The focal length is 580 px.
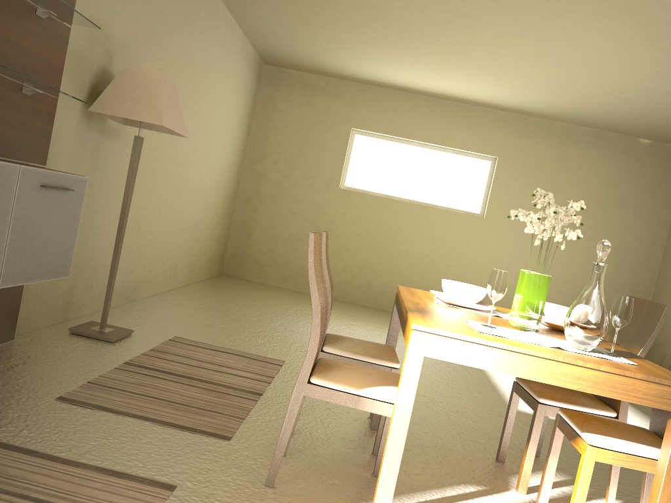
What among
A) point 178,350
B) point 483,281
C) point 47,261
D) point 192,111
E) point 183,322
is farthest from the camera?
point 483,281

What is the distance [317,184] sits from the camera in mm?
8052

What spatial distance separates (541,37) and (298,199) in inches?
157

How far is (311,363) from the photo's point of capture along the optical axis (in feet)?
7.40

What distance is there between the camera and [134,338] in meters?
4.00

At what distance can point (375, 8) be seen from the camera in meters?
5.15

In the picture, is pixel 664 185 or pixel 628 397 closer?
pixel 628 397

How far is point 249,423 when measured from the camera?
291cm

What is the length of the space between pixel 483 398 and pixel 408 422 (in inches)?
101

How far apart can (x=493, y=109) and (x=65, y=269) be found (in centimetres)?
624

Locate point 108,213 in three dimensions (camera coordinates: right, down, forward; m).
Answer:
(-1.70, -0.29, 4.36)

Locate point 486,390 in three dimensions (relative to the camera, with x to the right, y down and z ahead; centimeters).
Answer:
(121, 112, 466)

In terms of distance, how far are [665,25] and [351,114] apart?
170 inches

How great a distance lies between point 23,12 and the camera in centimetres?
290

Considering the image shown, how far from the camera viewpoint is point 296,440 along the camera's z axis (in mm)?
2821

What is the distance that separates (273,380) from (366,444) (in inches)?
37.7

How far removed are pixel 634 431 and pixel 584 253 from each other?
19.3 ft

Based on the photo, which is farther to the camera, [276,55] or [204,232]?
[276,55]

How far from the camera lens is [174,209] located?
5742 mm

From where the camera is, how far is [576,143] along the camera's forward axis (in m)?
7.79

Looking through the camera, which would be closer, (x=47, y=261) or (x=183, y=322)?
(x=47, y=261)

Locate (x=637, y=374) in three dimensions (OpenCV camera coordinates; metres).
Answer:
(1.01, 0.41, 1.95)

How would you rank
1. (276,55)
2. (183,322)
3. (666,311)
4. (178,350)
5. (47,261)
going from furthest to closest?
1. (276,55)
2. (183,322)
3. (178,350)
4. (47,261)
5. (666,311)
